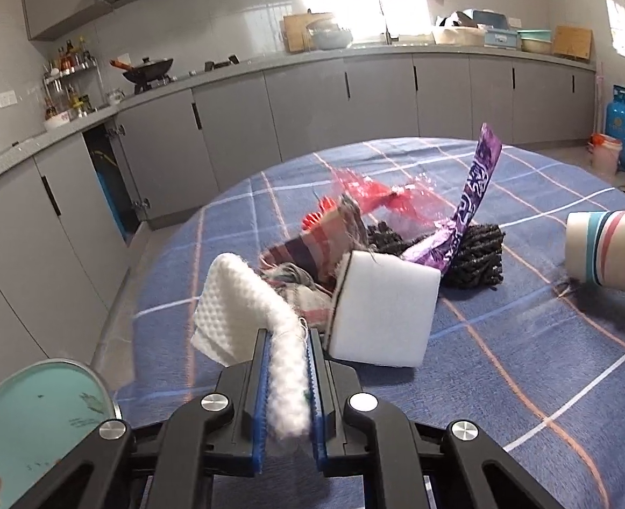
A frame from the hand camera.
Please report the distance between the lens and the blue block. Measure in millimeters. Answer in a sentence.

I'd need a view that shows the blue block, and this one doesn't.

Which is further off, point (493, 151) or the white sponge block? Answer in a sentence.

That would be point (493, 151).

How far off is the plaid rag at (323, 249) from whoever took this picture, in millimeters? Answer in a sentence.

It's 222 millimetres away.

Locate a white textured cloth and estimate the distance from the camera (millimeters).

(248, 313), 137 millimetres

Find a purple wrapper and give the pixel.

(474, 206)

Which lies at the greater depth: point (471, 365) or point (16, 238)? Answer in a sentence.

Point (16, 238) is further.

